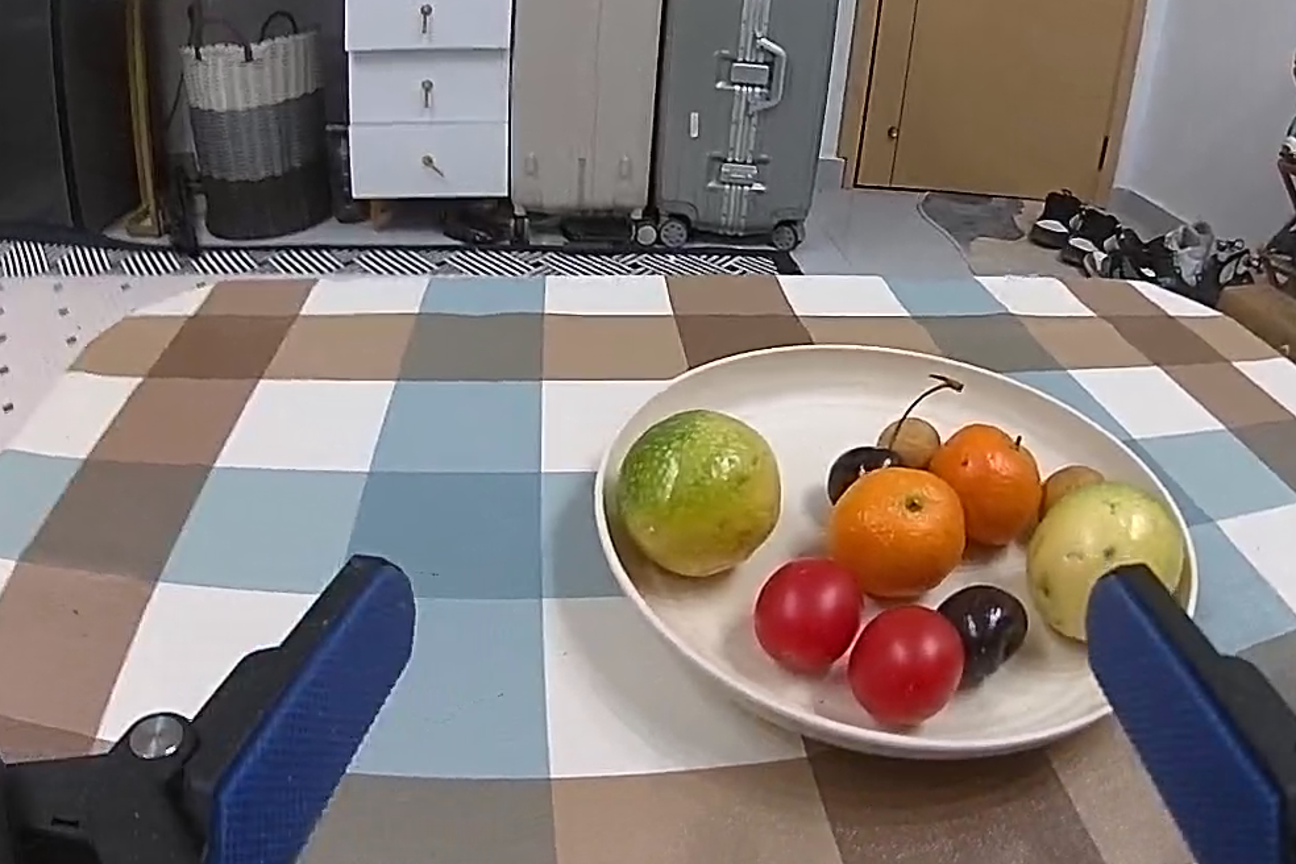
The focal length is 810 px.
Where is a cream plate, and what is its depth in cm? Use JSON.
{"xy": [879, 376], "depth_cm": 33.6}
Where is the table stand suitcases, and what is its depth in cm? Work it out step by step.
Pixel: (678, 69)
Endpoints: (661, 65), (830, 79)
Size in the image = √((830 − 661)² + (79 − 65)²) = 170 px
Physical size ≈ 35.2 cm
Distance from the camera = focal length × physical size ÷ size in the image = 810 × 35.2 ÷ 170 = 167.7 cm
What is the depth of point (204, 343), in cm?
33.3
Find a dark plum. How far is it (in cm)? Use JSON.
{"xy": [981, 618], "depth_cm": 20.5}
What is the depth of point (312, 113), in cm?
155.0
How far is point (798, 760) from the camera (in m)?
0.189
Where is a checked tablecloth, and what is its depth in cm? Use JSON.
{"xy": [561, 821], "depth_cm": 16.4}
